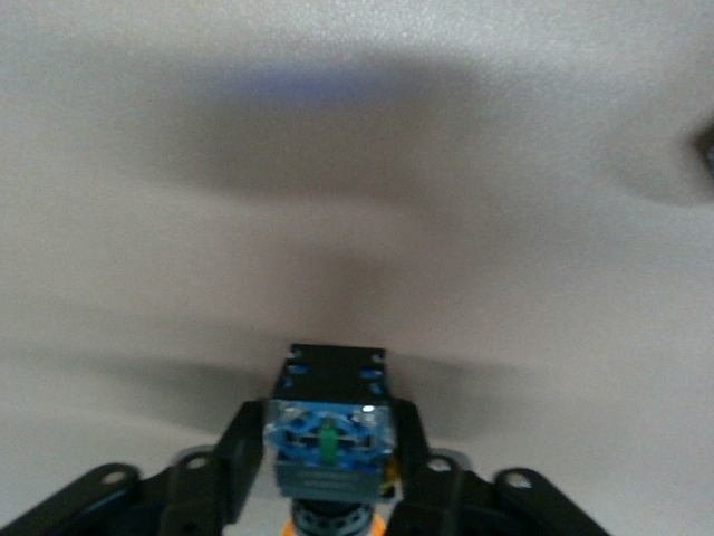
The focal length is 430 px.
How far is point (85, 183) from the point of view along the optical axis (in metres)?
0.13

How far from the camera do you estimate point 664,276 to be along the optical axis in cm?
12.9

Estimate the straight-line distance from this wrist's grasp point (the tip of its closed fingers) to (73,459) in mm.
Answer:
105

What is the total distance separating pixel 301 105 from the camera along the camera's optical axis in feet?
0.38

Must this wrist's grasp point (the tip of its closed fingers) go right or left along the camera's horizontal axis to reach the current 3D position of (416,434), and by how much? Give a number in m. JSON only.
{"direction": "right", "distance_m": 0.028}

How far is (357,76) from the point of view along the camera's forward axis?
11.1 centimetres

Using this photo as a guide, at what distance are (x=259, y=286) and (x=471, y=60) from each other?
3.46 inches

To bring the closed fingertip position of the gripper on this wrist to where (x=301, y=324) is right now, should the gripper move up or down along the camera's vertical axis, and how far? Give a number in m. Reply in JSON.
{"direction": "up", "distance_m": 0.042}

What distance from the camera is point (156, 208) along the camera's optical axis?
128 millimetres

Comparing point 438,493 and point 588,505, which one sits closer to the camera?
point 438,493

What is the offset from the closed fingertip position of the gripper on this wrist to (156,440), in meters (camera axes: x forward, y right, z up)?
(0.001, -0.067, -0.006)

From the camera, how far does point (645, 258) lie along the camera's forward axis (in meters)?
0.13

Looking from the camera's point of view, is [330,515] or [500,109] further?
[330,515]

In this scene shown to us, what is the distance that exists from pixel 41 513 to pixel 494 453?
0.14 m

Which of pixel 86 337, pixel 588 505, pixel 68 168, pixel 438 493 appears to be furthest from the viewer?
pixel 588 505

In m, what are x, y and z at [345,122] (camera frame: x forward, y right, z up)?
(0.116, -0.004, 0.040)

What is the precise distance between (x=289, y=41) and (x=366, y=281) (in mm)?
69

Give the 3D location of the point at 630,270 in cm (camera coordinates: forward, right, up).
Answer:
(12.8, 8.1, 0.0)

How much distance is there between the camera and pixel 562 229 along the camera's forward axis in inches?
4.90

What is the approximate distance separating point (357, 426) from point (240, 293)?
0.06 metres

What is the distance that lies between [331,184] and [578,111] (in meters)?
0.07

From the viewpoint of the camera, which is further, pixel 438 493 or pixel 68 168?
pixel 68 168

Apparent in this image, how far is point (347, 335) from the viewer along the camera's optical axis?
142 mm

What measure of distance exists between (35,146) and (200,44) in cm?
5.8

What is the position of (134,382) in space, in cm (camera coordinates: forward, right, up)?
(15.4, -8.1, -4.0)

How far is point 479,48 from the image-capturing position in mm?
107

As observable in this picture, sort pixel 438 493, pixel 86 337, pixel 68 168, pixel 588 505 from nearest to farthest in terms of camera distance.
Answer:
pixel 438 493 < pixel 68 168 < pixel 86 337 < pixel 588 505
